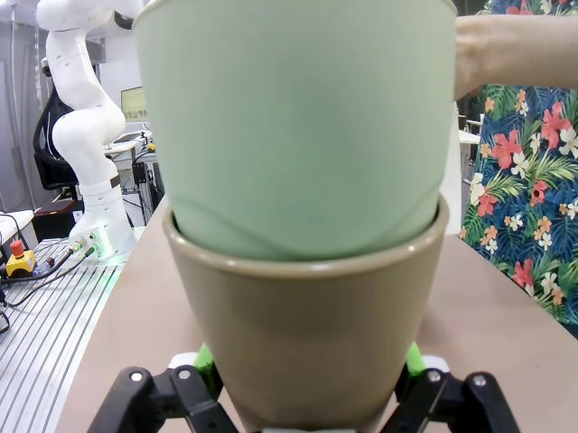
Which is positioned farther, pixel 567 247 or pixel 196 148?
pixel 567 247

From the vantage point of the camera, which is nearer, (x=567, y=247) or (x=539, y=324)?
(x=539, y=324)

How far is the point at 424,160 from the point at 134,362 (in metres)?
0.356

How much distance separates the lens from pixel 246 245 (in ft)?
0.215

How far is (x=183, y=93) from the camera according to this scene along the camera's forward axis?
55 mm

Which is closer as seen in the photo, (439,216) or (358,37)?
(358,37)

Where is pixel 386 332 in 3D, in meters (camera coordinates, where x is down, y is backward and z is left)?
(0.026, -0.074, -0.024)

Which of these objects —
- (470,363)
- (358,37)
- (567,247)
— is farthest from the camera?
(567,247)

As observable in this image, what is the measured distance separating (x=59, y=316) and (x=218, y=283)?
2.375 feet

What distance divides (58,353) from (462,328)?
2.189ft

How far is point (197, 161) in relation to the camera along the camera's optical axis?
0.199 ft

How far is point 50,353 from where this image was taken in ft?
1.521

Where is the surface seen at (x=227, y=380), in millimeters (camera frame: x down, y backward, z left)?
(48, -93, 20)

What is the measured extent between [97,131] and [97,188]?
15.1 centimetres

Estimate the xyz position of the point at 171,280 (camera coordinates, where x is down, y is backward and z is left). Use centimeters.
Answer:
(8.1, -46.1, 17.8)

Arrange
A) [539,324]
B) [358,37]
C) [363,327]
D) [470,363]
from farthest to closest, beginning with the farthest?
[539,324]
[470,363]
[363,327]
[358,37]

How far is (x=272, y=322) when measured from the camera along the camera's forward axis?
6.8 centimetres

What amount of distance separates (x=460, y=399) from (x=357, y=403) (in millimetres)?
33

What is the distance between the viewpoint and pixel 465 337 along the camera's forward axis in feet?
1.069

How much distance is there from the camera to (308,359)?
0.073m

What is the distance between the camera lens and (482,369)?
0.911 ft

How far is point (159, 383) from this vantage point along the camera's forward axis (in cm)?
9.0

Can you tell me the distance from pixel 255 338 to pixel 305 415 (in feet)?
0.117
